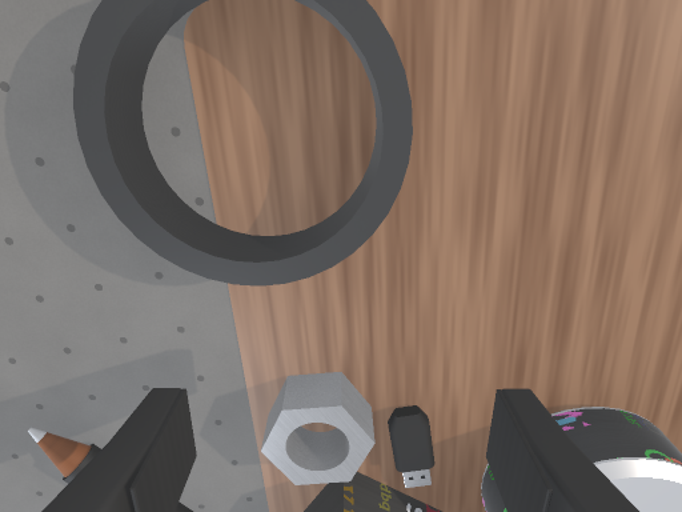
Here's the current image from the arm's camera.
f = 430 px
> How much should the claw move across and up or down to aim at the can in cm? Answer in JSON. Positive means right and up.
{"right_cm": 10.0, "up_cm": -5.1}
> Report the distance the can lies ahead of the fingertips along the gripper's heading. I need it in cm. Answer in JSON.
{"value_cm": 3.9}
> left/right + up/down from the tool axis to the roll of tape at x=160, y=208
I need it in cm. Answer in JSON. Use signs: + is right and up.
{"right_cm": -5.7, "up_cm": 3.8}
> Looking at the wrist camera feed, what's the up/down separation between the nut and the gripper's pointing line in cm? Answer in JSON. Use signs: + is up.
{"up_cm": -6.8}
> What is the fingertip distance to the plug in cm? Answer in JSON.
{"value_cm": 9.4}
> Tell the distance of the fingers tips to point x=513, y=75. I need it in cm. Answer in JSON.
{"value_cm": 11.5}
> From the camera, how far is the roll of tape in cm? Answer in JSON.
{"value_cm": 13.5}
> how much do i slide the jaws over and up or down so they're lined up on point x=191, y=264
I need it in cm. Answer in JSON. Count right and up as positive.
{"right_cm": -4.7, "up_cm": 2.3}
